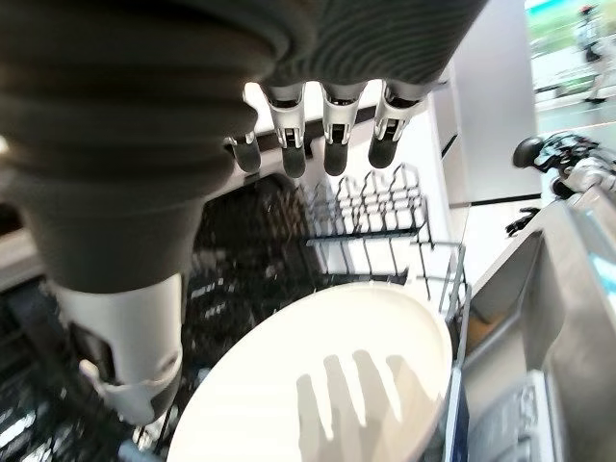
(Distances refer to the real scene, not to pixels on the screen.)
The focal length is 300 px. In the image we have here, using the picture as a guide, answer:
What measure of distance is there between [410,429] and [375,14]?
7.23 inches

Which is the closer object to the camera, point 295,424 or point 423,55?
point 423,55

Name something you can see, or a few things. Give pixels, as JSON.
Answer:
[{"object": "plate", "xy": [319, 374]}]

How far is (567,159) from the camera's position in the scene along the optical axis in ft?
3.061

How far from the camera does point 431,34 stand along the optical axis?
6.9 cm

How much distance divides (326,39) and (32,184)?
0.065m

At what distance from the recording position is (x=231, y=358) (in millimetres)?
264

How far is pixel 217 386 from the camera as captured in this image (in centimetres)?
24.7

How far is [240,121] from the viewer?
6.6cm

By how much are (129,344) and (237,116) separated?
0.187ft

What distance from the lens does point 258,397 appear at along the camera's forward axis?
24.4cm

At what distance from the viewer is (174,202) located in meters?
0.061

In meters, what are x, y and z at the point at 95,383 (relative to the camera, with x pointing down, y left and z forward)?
(0.037, 0.055, 0.083)

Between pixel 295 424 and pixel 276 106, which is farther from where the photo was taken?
pixel 295 424

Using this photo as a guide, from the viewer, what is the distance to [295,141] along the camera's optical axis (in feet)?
0.503

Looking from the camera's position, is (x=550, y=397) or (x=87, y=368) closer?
(x=87, y=368)

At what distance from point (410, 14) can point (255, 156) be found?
10.4 cm

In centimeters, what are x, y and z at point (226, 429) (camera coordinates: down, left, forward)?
(13.5, 5.1, 22.5)
